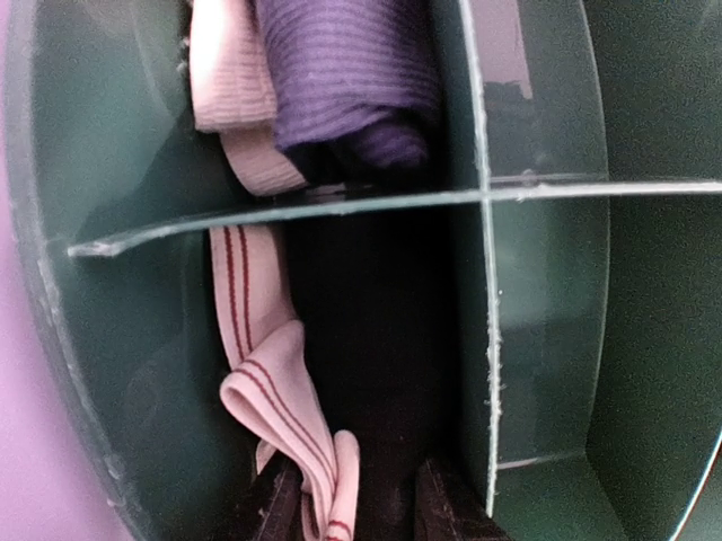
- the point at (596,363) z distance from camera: 117 mm
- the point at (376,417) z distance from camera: 82 mm
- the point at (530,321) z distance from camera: 117 mm
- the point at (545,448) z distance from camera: 127 mm
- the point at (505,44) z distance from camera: 98 mm
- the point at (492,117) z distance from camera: 105 mm
